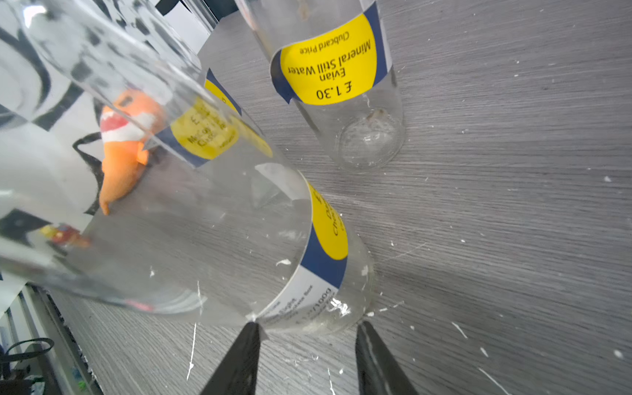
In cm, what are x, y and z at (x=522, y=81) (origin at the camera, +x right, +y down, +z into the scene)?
(15.6, -8.2, 18.7)

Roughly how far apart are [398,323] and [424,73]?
20.8 centimetres

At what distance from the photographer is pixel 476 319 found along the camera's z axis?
0.141 meters

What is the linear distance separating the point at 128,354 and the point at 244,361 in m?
0.285

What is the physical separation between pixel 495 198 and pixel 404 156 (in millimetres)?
70

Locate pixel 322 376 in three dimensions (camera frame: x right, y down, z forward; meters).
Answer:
(0.004, 0.110, 0.165)

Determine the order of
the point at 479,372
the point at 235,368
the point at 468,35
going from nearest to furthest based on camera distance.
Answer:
the point at 235,368, the point at 479,372, the point at 468,35

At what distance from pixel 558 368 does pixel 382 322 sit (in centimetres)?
8.3

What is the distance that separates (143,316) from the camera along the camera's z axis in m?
0.280

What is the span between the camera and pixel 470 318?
0.142m

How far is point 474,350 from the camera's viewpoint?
0.136 m

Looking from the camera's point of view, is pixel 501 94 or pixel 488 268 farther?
pixel 501 94

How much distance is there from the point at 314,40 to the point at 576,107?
0.177m

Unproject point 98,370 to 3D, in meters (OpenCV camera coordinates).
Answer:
(-0.244, 0.182, 0.276)

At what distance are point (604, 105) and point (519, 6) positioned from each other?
12.3cm

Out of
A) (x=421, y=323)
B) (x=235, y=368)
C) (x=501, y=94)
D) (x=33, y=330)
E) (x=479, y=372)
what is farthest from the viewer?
(x=33, y=330)

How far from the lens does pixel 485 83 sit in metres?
0.202

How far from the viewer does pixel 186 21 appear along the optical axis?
0.665m

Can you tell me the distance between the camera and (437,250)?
0.541ft

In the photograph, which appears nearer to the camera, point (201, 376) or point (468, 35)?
point (201, 376)

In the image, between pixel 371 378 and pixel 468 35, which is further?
pixel 468 35

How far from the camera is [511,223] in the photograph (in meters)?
0.152

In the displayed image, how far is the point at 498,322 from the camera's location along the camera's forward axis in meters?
0.136
